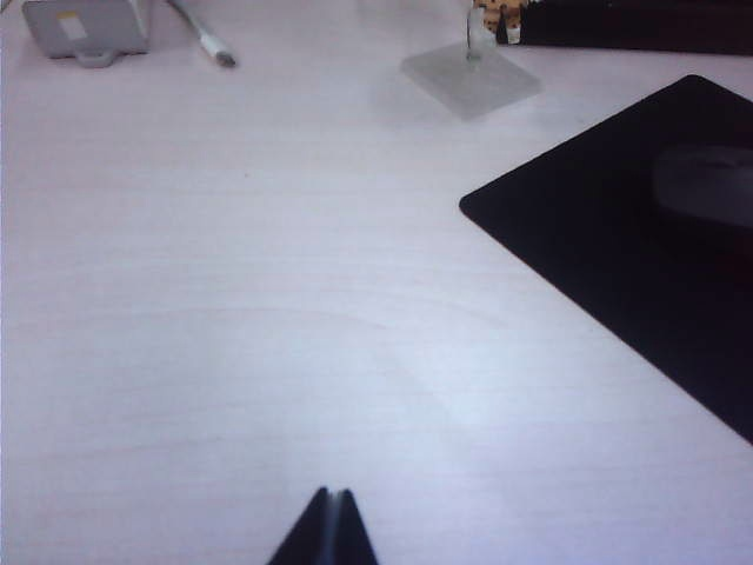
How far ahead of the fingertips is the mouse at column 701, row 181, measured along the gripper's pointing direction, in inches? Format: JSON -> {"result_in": 6.5}
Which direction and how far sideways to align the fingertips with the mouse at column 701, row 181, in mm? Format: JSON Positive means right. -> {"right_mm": 147}
